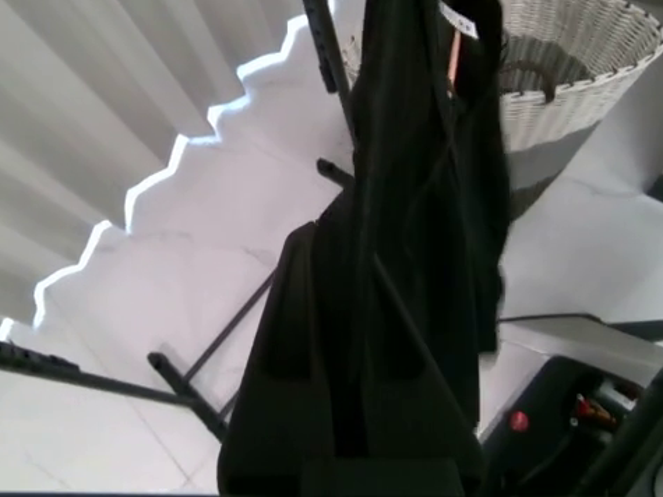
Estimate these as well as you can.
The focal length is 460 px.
[INFO] the point at (31, 392) depth (centimeters): 118
[INFO] the point at (306, 189) or the point at (533, 437) in front: point at (533, 437)
[INFO] Distance (the point at (306, 189), the point at (189, 210)) (centimeters): 36
